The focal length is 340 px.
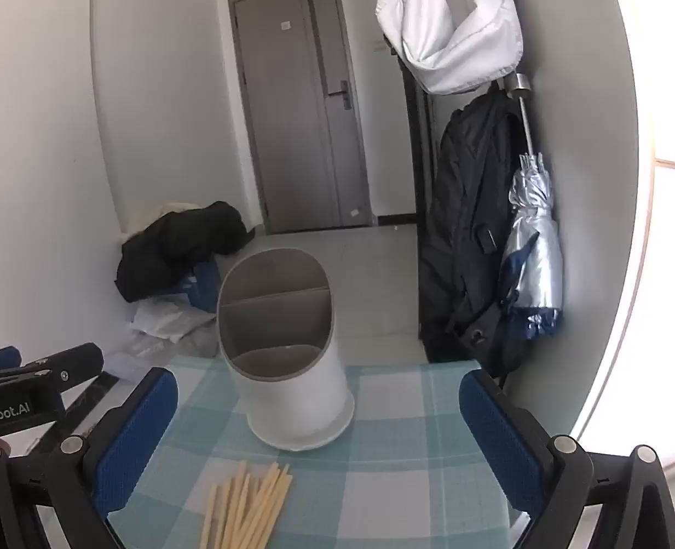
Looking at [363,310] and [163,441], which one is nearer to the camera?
[163,441]

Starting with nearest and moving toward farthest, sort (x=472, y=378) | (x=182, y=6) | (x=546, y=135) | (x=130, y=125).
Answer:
(x=472, y=378)
(x=546, y=135)
(x=130, y=125)
(x=182, y=6)

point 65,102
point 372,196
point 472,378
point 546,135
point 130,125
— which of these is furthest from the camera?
point 372,196

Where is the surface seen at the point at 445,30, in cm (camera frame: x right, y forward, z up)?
(15.2, 35.5, 32.9)

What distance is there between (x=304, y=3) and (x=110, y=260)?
2.20 meters

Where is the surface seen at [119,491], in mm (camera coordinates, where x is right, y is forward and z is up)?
(-53, 58, -54)

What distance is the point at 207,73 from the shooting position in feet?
6.12

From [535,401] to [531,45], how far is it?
515 millimetres

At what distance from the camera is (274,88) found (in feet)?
7.28

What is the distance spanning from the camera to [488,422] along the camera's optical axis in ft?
0.28

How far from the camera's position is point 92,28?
2.753 feet

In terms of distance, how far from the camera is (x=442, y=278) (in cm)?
46.2

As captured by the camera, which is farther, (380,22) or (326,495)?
(380,22)

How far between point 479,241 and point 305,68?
7.480 ft

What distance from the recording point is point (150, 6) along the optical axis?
3.845 ft

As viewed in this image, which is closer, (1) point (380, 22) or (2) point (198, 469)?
(2) point (198, 469)

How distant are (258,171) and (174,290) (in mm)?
1511

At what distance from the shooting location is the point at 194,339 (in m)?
1.12

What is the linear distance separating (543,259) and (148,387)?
39.9cm

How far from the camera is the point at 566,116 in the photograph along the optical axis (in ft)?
0.96

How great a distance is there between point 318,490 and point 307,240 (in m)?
2.20

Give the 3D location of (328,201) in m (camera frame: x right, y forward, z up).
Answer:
(-0.065, 2.552, 0.560)

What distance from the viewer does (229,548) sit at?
0.20 metres
